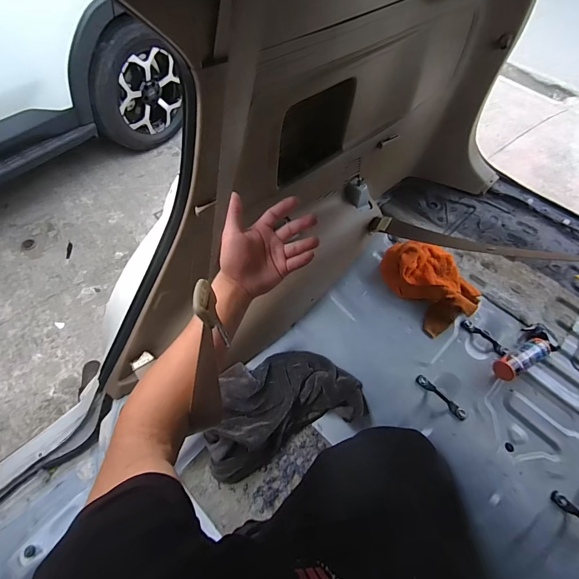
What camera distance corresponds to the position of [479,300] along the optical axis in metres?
0.95

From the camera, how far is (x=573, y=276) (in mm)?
1034

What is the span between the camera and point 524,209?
1150 millimetres

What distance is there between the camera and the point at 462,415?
803mm

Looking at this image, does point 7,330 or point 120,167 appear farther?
point 120,167

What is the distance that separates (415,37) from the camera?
0.68 m

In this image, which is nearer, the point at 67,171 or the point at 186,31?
the point at 186,31

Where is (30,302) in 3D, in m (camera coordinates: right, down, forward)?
(-1.236, 0.058, 1.608)

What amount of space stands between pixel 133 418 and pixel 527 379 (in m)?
0.88

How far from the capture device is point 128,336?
28.68 inches

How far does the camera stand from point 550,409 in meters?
0.83

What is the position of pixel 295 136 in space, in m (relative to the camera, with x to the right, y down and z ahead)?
(0.010, -0.320, 0.705)

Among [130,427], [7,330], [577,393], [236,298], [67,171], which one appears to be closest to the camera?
[130,427]

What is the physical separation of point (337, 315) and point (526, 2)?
2.744 ft

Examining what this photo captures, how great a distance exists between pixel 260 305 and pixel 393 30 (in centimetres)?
62.0

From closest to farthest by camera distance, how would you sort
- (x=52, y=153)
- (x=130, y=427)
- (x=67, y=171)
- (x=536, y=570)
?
(x=130, y=427) < (x=536, y=570) < (x=52, y=153) < (x=67, y=171)

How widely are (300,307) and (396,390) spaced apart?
29.5 centimetres

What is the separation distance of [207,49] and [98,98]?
1832mm

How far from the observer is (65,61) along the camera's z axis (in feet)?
5.08

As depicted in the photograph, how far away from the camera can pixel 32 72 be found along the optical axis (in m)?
1.49

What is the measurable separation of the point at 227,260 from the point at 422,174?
92.2 cm

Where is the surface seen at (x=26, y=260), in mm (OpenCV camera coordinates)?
(-1355, -153, 1719)

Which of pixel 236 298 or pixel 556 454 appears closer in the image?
pixel 236 298
